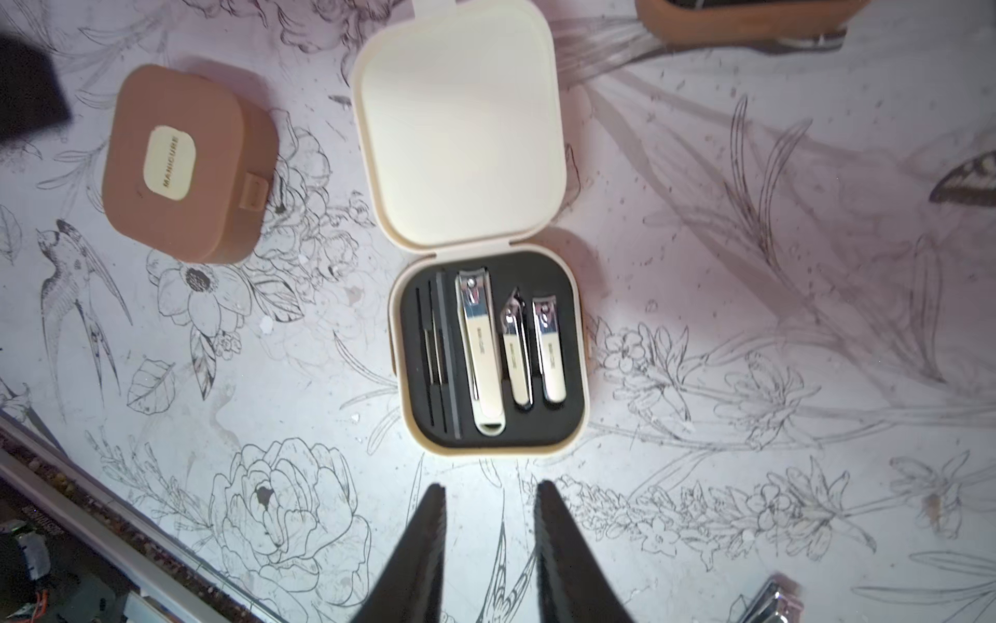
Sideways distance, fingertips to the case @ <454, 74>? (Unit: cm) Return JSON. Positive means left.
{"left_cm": 2.1}
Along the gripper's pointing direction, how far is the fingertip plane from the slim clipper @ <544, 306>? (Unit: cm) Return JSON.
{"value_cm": 10.3}
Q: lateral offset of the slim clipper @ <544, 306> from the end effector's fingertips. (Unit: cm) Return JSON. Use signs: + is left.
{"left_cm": -2.7}
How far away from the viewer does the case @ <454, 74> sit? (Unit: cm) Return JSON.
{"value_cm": 18.7}
